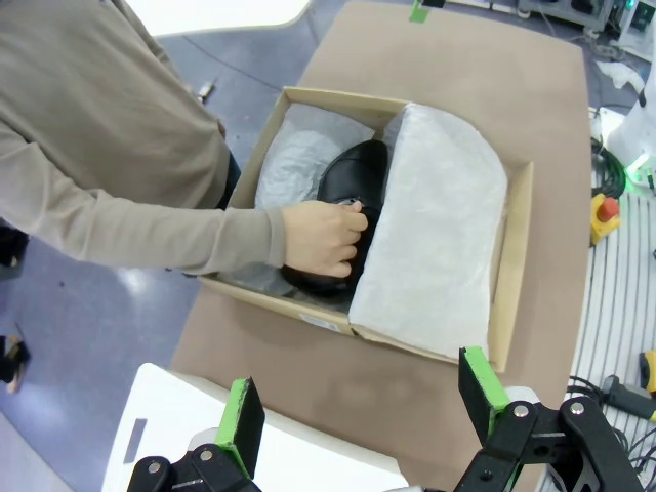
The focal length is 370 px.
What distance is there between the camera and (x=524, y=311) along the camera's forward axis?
49.5cm

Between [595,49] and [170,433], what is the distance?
2.736 m

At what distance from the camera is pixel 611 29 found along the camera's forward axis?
1.663m

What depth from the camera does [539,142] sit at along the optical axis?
580mm

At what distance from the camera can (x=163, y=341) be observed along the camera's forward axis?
159.0cm

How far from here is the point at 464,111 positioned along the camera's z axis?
2.047 feet

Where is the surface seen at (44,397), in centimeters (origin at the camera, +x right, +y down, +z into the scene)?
(-168.3, 86.3, 162.6)

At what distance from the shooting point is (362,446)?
470 millimetres

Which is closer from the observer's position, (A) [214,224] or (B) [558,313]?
(A) [214,224]

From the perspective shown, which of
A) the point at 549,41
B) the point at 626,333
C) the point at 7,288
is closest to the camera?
the point at 626,333

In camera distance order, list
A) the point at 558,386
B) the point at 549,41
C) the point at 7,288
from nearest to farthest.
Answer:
the point at 558,386 < the point at 549,41 < the point at 7,288

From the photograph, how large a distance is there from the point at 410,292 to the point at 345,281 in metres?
0.088

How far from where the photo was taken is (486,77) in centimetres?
64.6

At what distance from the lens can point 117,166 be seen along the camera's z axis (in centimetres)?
49.4

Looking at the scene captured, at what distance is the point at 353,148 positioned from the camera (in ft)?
1.768

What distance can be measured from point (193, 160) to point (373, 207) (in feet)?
1.205

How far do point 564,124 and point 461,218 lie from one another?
0.343 m

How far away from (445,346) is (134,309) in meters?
1.666

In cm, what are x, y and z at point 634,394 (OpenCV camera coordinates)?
(56.5, 26.2, 47.8)

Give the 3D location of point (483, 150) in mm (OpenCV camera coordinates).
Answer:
(232, -152, 510)

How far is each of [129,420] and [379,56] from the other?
789mm

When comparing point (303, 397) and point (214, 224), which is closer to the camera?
point (214, 224)

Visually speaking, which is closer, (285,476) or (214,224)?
(214,224)
